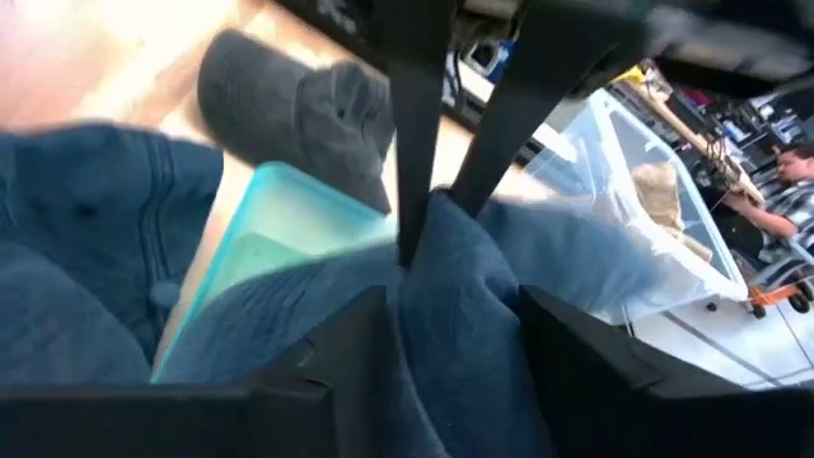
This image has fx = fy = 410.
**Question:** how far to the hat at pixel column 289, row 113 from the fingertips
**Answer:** around 10.9 inches

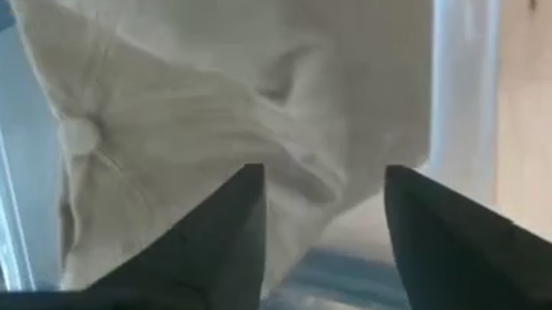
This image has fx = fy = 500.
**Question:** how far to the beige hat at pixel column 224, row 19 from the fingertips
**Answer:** around 4.1 inches

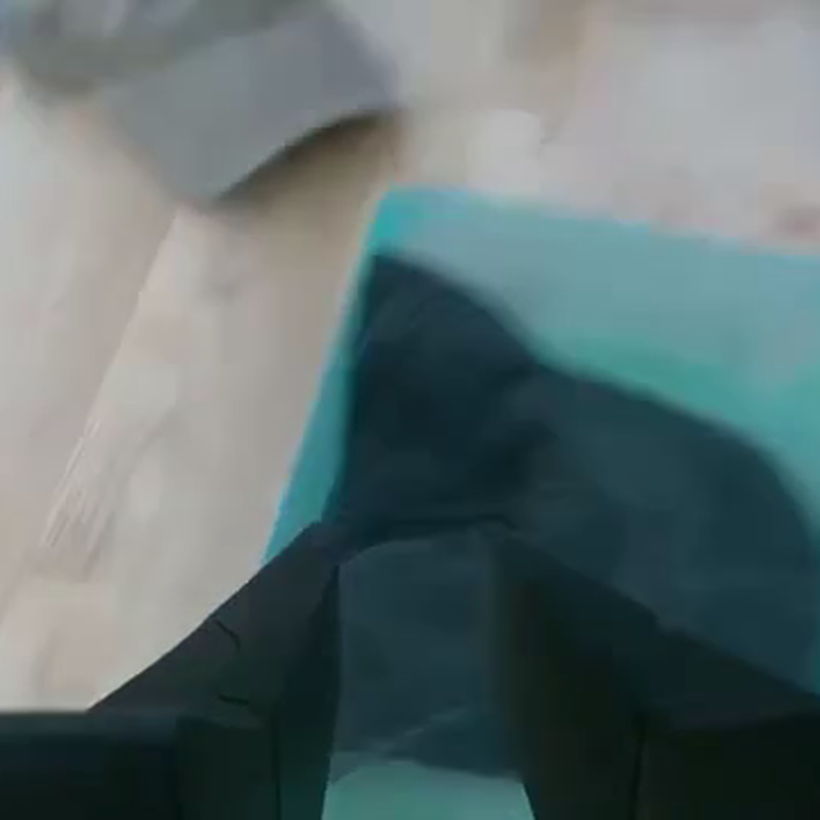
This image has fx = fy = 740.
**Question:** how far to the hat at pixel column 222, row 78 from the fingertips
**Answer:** around 12.7 inches

